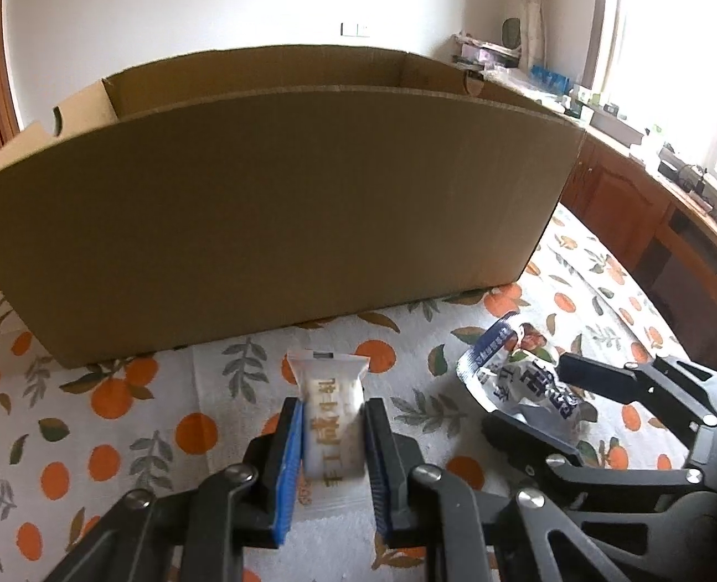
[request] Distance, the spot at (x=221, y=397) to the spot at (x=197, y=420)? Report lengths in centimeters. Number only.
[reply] 1.7
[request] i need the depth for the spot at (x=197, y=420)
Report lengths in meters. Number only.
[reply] 0.135
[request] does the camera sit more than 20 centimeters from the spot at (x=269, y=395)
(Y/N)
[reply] N.
